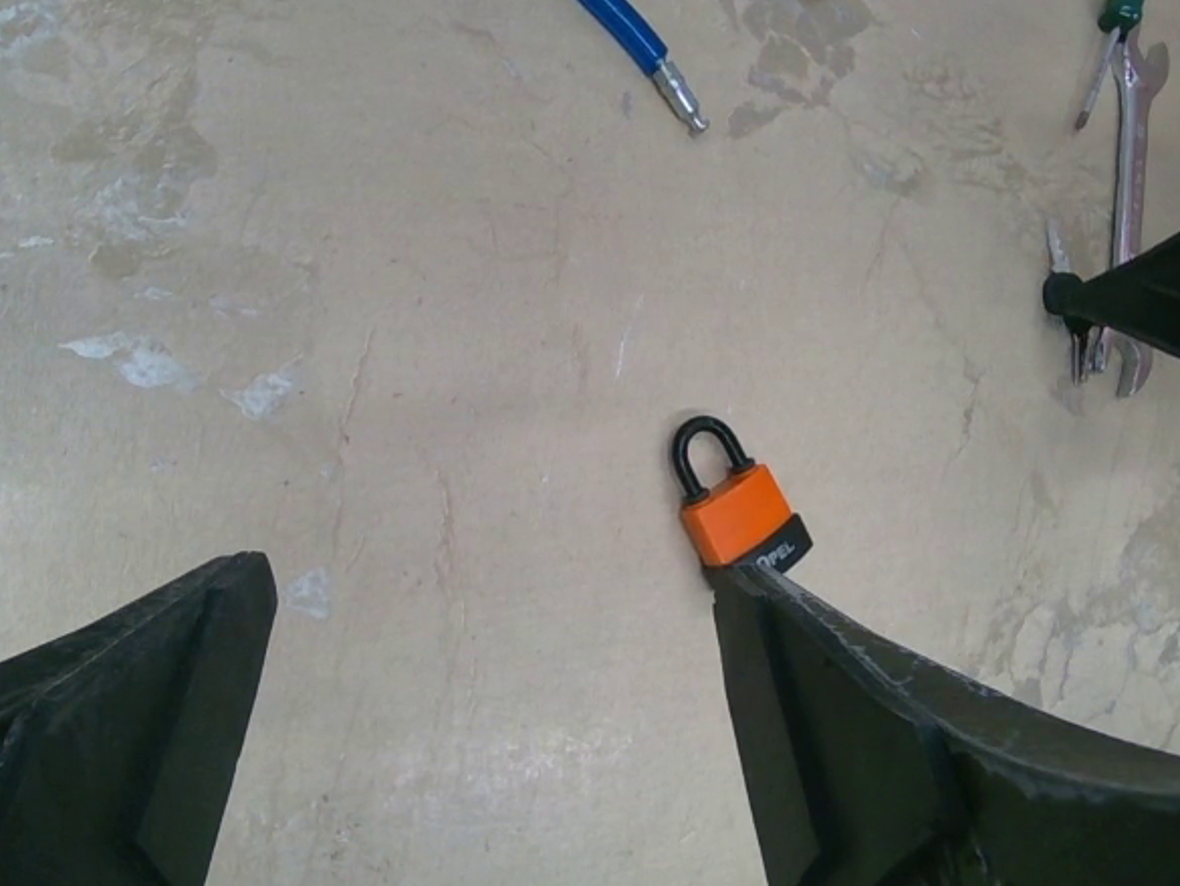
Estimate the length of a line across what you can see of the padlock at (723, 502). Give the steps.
Physical span ≈ 4.3 cm
Endpoints: (685, 528), (770, 473)
Apparent span = √((770 - 685)² + (528 - 473)²) = 101 px
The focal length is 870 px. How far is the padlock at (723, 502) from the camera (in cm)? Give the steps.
Distance = focal length × physical span / apparent span = 870 × 4.3 / 101 = 37.0 cm
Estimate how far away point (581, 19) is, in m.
0.357
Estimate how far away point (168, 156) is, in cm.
28.6
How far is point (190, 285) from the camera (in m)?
0.287
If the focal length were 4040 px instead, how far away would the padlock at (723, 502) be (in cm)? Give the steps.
Distance = focal length × physical span / apparent span = 4040 × 4.3 / 101 = 172.0 cm
